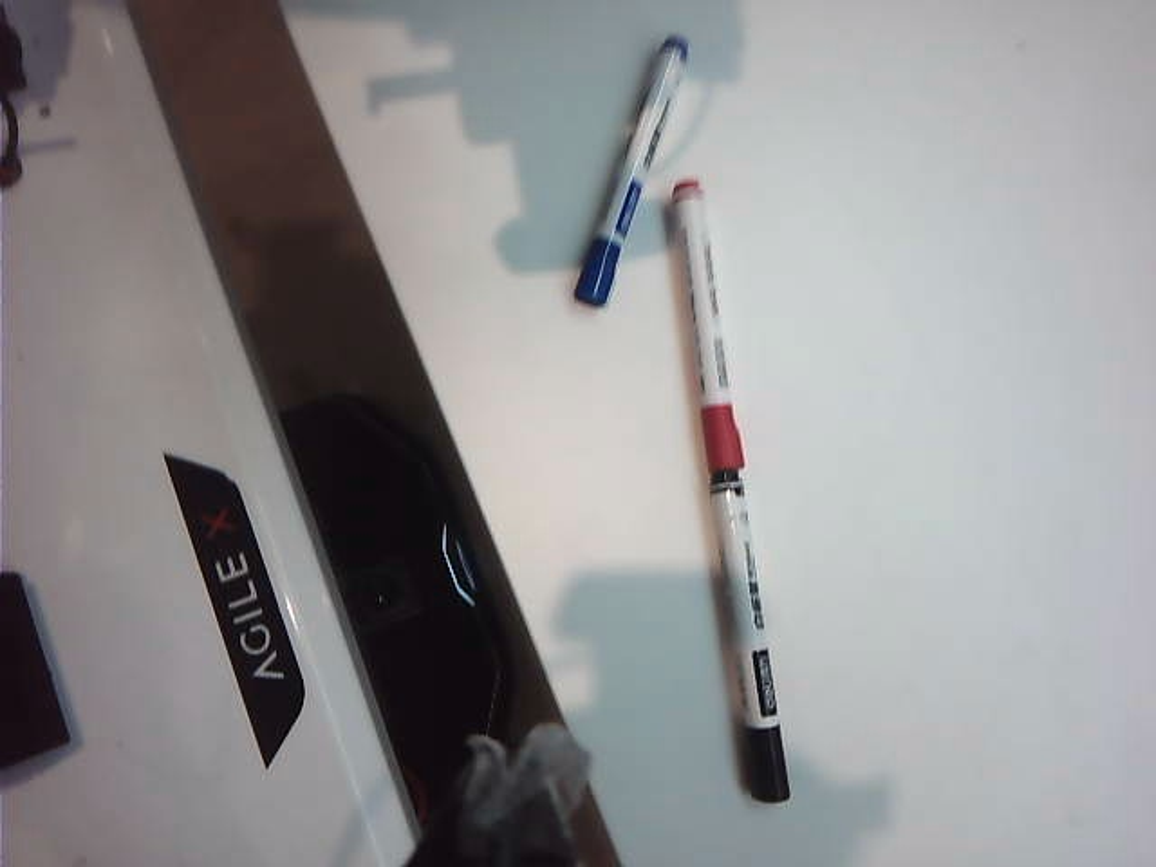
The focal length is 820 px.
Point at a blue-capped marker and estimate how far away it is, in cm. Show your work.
Position in the image: (596, 280)
Endpoints: (588, 303), (676, 37)
Size in pixels = √((676 - 588)² + (303 - 37)²) = 280 px
Physical size ≈ 14.3 cm
Distance = focal length × physical size / size in pixels = 820 × 14.3 / 280 = 41.9 cm
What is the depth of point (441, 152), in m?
0.414
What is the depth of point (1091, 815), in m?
0.371
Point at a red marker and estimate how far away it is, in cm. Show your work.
Position in the image: (719, 428)
Endpoints: (686, 179), (770, 800)
Size in pixels = √((770 - 686)² + (800 - 179)²) = 627 px
Physical size ≈ 28.7 cm
Distance = focal length × physical size / size in pixels = 820 × 28.7 / 627 = 37.5 cm
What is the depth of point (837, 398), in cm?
39.8
